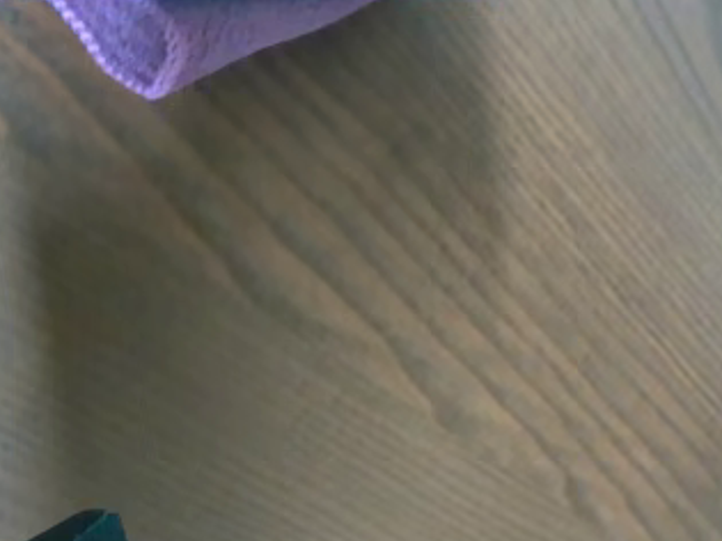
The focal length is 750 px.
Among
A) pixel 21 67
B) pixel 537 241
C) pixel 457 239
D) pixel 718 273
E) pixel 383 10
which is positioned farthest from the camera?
pixel 718 273

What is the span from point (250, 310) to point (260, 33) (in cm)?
8.1

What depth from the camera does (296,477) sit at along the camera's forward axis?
0.788ft

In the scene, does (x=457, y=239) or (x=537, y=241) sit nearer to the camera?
(x=457, y=239)

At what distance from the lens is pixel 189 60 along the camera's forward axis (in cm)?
18.0

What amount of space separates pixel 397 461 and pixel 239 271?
0.089 m

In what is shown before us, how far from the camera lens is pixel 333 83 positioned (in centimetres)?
24.2

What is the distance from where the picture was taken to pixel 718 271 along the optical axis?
36.1cm

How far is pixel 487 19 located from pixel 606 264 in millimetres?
116

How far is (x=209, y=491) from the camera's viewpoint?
0.225m

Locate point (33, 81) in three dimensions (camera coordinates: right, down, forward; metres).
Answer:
(-0.082, -0.048, 0.197)

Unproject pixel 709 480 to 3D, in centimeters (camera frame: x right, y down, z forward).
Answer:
(18.0, 10.8, 36.5)

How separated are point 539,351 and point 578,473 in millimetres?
61

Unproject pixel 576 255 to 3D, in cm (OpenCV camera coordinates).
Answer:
(9.0, -0.6, 30.5)

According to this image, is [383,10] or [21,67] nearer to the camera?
[21,67]

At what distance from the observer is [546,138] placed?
0.293 meters

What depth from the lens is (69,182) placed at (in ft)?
0.664

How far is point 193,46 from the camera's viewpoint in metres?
0.179

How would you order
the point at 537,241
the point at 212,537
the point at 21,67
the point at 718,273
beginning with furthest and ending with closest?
1. the point at 718,273
2. the point at 537,241
3. the point at 212,537
4. the point at 21,67

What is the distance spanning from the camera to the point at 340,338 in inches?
9.72

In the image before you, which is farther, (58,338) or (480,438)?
(480,438)

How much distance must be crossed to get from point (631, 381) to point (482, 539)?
103 mm

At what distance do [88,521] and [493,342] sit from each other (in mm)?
209
